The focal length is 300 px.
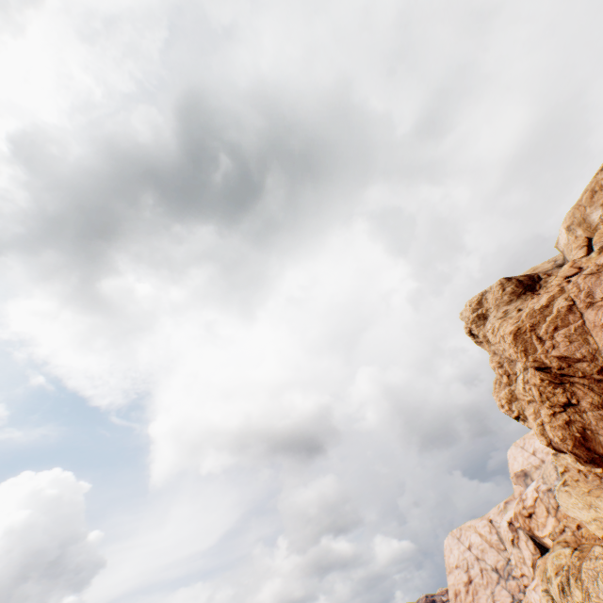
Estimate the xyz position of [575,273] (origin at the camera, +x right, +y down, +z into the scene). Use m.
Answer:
(23.08, -2.34, 25.42)

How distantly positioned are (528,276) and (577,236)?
5.79 m

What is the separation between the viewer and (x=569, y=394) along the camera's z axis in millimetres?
21297

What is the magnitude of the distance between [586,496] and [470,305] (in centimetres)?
5465

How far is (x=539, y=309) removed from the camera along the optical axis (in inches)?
907

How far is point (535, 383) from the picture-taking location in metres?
23.2

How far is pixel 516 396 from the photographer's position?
26906mm

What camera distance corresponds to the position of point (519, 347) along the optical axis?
23359mm

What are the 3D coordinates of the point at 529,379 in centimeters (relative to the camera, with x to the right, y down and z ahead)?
(1797, 614, 2381)

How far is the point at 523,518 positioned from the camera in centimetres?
7931

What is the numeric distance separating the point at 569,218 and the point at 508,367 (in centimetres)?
1629

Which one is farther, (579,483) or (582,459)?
(579,483)

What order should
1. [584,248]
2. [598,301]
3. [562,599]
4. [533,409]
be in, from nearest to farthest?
[598,301] → [533,409] → [584,248] → [562,599]

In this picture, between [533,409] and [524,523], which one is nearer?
[533,409]

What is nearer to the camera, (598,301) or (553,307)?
(598,301)

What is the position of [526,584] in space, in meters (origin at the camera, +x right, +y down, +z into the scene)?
(57.58, 72.54, 77.25)

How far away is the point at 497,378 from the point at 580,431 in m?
9.12

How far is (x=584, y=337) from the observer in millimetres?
20109

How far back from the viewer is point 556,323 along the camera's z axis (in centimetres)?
2177

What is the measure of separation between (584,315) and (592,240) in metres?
12.5

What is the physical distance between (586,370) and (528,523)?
88.6m

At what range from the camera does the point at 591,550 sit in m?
58.1

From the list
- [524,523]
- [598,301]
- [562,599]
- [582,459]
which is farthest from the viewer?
[524,523]
